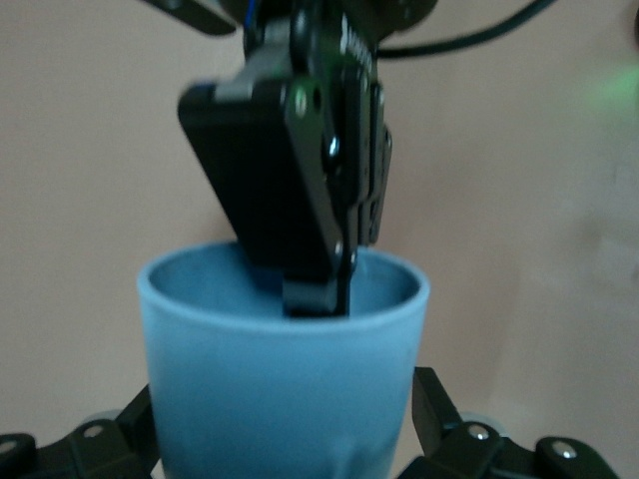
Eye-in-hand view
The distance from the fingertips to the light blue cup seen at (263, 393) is 8 centimetres.
